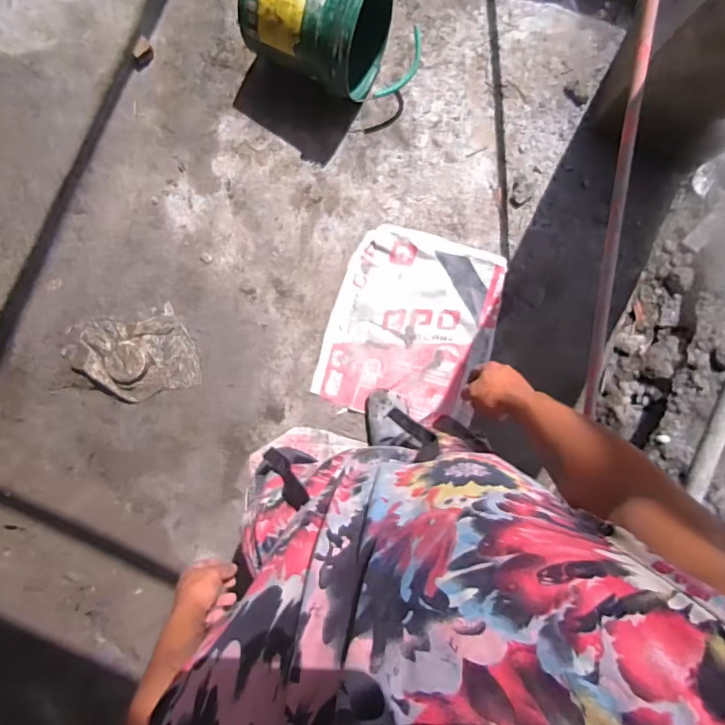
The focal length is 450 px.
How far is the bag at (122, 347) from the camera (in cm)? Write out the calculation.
Endpoints: (73, 370), (194, 340)
Physical span ~ 36.0 cm
Span in pixels = sqrt((194 - 73)**2 + (370 - 340)**2) = 125 px
Depth = focal length * physical span / span in pixels = 450 * 36.0 / 125 = 129.6 cm
